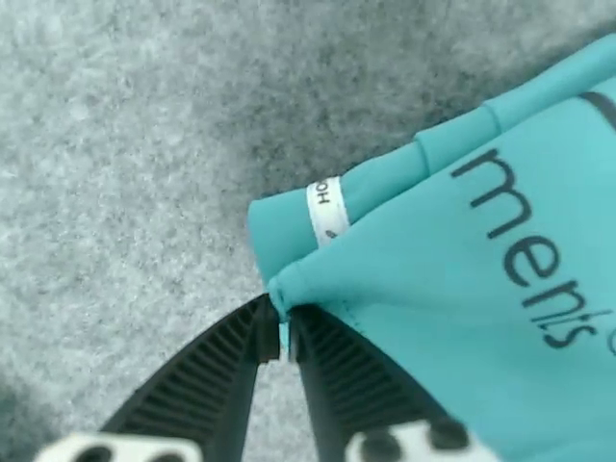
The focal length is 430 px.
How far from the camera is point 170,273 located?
0.150m

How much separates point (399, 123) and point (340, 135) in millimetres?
19

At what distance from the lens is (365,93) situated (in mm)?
133

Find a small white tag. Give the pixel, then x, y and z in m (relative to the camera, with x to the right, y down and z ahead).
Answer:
[326, 206], at (0.006, -0.007, 0.123)

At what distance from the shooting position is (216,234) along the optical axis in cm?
14.6

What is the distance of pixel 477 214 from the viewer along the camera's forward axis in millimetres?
110

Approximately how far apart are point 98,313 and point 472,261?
12.5 centimetres

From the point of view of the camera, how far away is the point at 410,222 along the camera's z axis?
114 mm

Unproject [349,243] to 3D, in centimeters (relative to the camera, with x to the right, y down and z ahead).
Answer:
(1.2, 0.3, 11.8)

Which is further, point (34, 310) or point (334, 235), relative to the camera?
point (34, 310)

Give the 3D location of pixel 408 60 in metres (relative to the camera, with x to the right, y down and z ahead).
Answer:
(0.030, -0.051, 0.130)

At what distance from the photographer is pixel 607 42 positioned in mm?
110

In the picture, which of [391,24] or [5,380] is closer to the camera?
[391,24]

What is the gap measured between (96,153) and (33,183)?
2.5 centimetres

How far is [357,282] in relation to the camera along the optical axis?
0.393 ft

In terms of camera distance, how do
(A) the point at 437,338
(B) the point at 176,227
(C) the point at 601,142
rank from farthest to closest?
(B) the point at 176,227, (A) the point at 437,338, (C) the point at 601,142

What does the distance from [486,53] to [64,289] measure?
0.158m

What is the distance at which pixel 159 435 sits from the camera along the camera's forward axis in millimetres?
78
